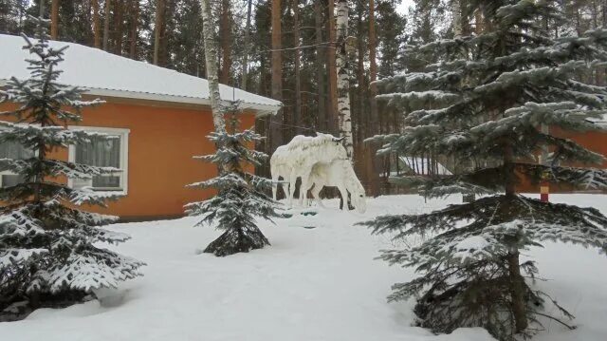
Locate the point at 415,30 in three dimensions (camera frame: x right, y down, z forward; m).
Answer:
(5.34, -6.62, 21.52)

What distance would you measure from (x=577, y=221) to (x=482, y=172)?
2.79ft

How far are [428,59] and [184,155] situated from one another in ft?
27.7

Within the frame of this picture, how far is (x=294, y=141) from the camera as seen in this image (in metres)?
11.3

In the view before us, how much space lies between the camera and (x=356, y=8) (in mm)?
21531

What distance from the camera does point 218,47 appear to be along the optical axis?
67.6 feet

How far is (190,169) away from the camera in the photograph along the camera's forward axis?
11766 millimetres

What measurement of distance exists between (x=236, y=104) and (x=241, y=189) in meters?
1.27

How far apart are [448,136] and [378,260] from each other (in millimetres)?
2439

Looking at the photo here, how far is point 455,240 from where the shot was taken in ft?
11.3

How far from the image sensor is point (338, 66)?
461 inches

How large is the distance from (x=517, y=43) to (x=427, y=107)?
0.94 m

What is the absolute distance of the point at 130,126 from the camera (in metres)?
10.9

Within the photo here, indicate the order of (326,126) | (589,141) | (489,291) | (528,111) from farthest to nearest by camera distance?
(326,126) > (589,141) > (489,291) > (528,111)

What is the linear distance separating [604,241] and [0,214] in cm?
516

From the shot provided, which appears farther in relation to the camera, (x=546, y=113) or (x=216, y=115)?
(x=216, y=115)

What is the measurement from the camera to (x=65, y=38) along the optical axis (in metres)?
21.4

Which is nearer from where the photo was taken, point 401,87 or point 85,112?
point 401,87

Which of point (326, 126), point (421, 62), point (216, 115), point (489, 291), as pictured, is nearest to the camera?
point (489, 291)

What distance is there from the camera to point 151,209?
11.2 m

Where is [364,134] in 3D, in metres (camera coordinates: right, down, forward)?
(3.91, -2.31, 29.00)

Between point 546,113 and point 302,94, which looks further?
point 302,94

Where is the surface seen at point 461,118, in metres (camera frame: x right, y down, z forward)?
(1.40, -0.46, 4.01)
